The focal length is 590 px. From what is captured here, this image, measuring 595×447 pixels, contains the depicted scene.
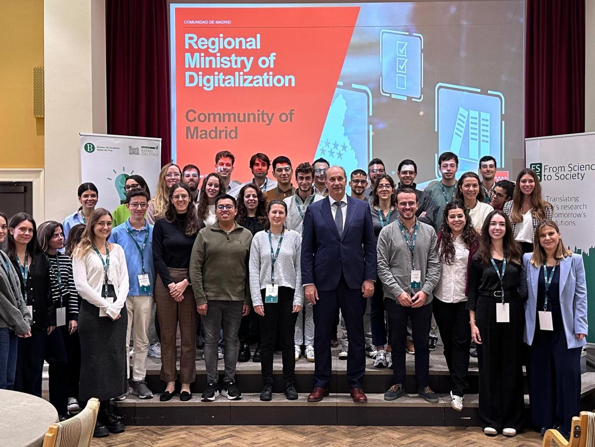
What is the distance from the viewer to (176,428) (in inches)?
176

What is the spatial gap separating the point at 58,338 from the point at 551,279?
3.50 m

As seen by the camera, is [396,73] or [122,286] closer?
[122,286]

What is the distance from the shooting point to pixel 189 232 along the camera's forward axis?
4.60m

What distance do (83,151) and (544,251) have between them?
14.5 feet

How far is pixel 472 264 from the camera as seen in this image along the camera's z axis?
4.26m

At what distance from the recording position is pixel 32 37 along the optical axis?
294 inches

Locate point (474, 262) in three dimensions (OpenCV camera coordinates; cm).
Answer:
(129, 28, 424)

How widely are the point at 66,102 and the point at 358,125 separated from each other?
332cm

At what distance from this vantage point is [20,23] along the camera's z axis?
24.5 feet

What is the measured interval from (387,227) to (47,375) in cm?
353

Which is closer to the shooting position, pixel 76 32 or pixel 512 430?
pixel 512 430

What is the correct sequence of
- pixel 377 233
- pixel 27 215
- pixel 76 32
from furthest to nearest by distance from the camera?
1. pixel 76 32
2. pixel 377 233
3. pixel 27 215

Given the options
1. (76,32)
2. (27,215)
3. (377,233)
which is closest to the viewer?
(27,215)

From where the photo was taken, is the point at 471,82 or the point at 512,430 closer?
the point at 512,430

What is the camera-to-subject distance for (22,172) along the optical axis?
7.44m

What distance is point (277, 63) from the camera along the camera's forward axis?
7.19 meters

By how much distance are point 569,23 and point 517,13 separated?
0.62 m

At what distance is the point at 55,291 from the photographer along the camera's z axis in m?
4.20

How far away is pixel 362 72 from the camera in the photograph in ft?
23.5

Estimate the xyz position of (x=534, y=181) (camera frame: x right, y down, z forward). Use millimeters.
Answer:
(1954, -346, 4763)

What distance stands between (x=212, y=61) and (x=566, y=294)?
4982 millimetres

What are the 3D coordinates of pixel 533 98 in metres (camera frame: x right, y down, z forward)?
(2.86, -1.52, 7.02)
